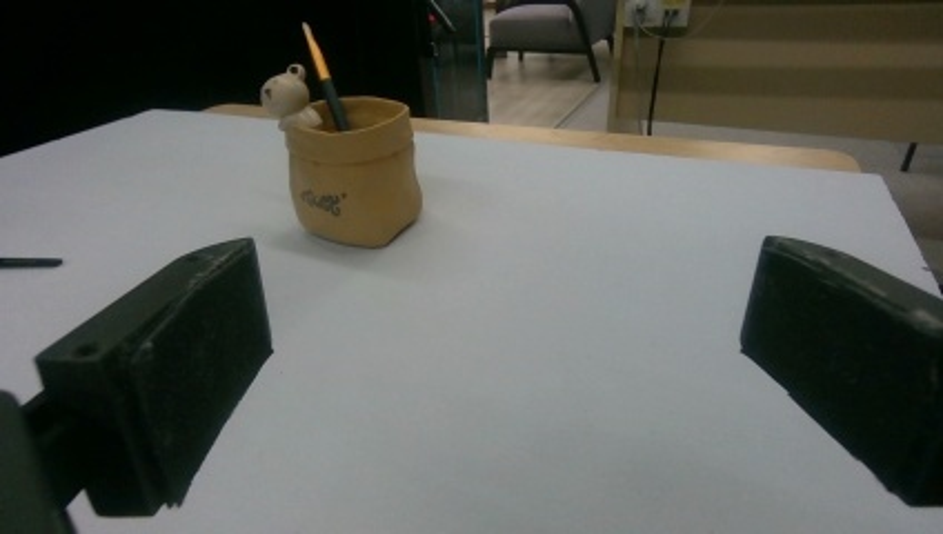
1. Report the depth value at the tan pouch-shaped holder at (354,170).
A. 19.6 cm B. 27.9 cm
B
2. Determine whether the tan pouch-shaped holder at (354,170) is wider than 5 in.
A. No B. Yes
A
